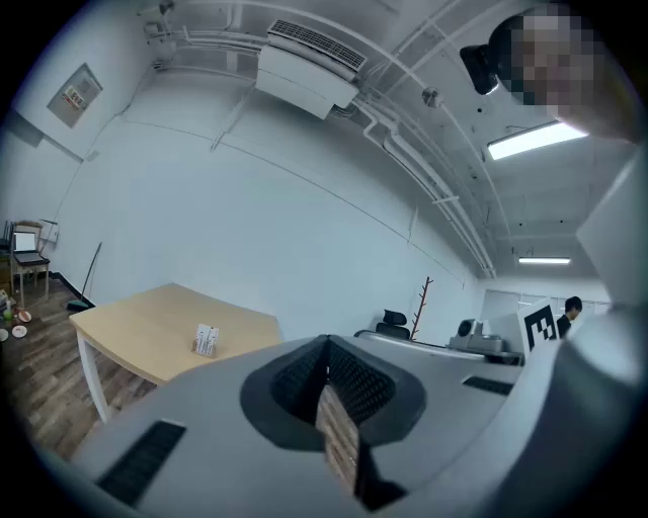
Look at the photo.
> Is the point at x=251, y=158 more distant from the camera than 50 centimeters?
yes
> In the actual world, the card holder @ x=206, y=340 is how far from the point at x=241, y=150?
~147 centimeters
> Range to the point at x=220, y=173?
~106 centimeters
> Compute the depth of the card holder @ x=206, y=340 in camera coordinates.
~50 centimeters
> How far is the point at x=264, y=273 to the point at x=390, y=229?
~145 centimeters
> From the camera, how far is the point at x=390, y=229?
~171 centimeters
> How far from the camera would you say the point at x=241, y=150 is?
~110 centimeters
